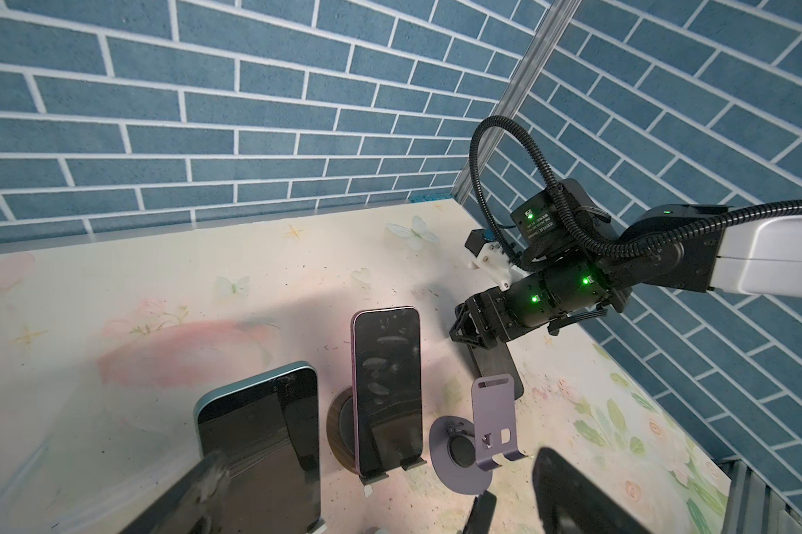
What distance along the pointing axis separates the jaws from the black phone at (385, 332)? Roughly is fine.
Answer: approx. 7 inches
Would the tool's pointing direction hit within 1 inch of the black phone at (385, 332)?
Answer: no
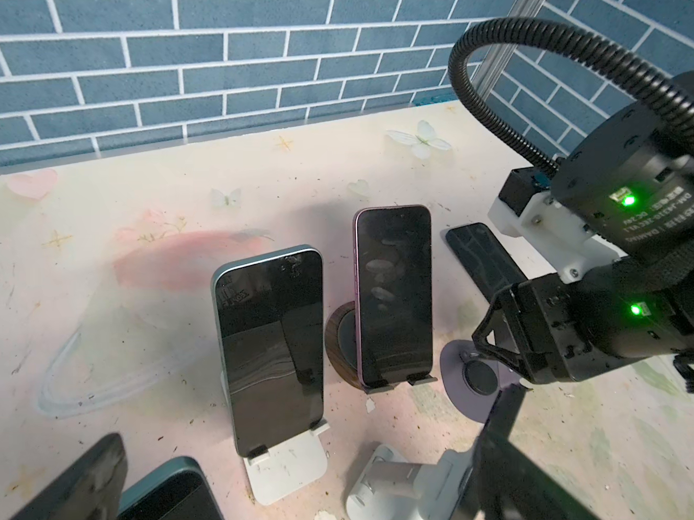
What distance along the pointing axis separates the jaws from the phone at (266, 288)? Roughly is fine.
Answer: approx. 4 inches
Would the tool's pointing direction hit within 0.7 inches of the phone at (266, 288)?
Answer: no
